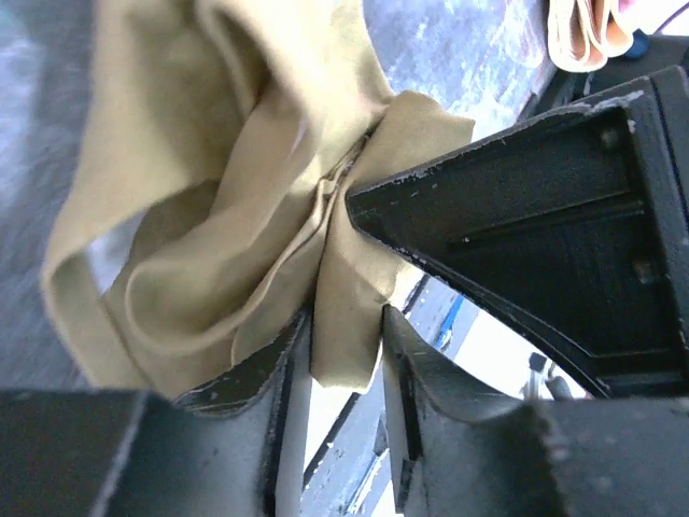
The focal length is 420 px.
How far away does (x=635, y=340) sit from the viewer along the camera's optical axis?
0.099m

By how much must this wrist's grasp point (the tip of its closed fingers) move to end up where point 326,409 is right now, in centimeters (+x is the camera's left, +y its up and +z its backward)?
(0.9, -5.0, -4.5)

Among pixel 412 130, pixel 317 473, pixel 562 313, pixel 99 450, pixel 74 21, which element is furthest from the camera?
pixel 317 473

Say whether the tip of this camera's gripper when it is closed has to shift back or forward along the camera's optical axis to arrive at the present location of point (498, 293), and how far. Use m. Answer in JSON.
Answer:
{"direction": "back", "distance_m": 0.035}

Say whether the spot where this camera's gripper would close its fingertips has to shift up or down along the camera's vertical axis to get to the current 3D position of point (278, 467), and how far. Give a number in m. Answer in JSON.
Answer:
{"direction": "down", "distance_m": 0.017}

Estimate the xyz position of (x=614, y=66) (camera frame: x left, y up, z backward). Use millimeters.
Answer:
(-183, 135, -289)

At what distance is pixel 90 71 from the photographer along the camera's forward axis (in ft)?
0.246

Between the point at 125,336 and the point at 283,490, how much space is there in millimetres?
52

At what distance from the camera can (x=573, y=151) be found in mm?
95

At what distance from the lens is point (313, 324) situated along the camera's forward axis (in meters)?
0.139

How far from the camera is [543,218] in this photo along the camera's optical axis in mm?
103

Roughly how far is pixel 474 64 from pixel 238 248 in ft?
0.494

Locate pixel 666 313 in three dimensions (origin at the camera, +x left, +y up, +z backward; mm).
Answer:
(-70, -12, -93)

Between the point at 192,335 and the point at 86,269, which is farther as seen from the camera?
the point at 192,335

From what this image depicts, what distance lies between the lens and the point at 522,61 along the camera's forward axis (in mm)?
237

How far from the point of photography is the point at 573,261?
0.334 feet

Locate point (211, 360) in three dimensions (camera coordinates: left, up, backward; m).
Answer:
(0.039, -0.028, -0.118)

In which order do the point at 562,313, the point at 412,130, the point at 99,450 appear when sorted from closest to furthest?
the point at 99,450, the point at 562,313, the point at 412,130

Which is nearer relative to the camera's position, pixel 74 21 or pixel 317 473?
pixel 74 21

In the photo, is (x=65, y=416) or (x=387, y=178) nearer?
(x=65, y=416)

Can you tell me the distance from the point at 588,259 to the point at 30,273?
11.9 centimetres

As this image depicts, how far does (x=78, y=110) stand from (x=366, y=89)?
0.084 metres

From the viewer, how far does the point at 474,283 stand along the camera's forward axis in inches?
4.60

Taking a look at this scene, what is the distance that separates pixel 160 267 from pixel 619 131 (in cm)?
10.4

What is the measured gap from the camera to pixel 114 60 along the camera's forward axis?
0.249ft

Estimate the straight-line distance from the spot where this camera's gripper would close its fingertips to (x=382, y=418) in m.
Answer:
0.123

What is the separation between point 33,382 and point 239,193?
58mm
